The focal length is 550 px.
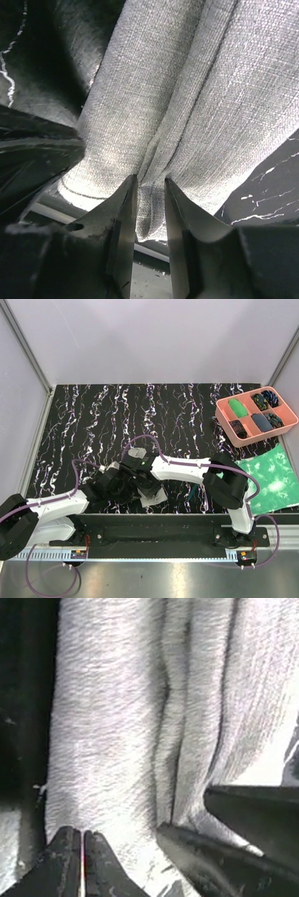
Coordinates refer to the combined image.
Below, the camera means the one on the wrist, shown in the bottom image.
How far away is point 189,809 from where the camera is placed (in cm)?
18.1

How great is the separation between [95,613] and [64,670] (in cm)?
1.5

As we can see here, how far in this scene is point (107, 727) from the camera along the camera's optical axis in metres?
0.14

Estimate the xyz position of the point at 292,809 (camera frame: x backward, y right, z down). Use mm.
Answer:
(-152, 39, 17)

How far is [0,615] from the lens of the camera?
113mm

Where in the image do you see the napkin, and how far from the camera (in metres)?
(132, 642), 0.132 metres

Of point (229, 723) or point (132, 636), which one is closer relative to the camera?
point (132, 636)

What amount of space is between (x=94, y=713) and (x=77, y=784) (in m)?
0.02

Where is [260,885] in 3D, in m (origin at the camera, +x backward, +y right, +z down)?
(-0.130, 0.026, 0.032)

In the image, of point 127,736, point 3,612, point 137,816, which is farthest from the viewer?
point 137,816

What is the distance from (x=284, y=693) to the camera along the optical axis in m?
0.17

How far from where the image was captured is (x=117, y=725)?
0.469 ft

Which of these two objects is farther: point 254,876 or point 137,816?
point 137,816

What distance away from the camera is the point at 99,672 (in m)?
0.13

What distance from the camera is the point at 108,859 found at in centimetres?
11.5

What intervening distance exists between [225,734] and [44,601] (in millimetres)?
70

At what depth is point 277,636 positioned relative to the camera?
156 millimetres

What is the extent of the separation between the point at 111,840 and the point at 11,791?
0.04 m
